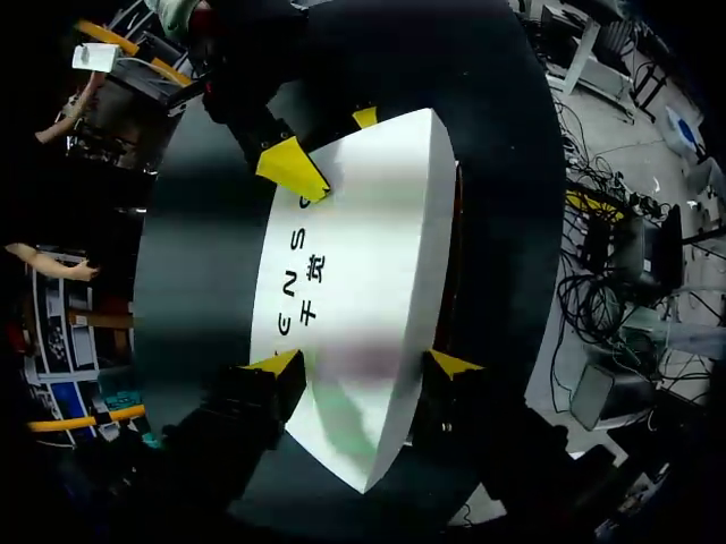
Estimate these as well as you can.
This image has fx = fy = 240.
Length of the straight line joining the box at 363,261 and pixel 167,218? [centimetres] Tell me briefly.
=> About 40.8 centimetres apart.
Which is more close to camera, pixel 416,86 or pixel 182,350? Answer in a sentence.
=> Pixel 416,86 is in front.
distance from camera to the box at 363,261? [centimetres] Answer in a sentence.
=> It's about 10.6 centimetres away.
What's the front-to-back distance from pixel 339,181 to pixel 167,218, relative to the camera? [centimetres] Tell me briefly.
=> 18.2 centimetres behind.
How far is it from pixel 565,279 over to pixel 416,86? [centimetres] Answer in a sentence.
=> I'd say 85.5 centimetres.
